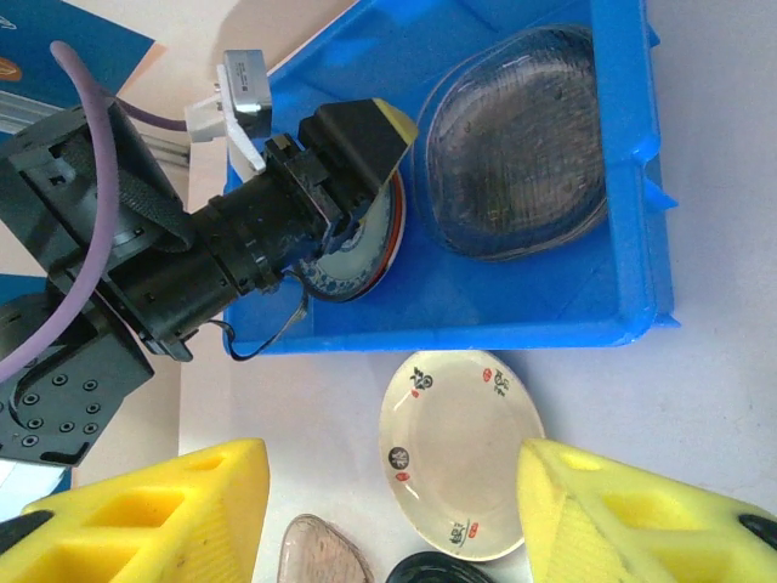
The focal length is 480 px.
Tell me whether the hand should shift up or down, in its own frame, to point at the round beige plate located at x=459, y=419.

down

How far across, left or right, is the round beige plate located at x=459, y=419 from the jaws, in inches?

2.0 to the right

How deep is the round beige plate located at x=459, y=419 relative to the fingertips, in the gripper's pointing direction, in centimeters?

20.7

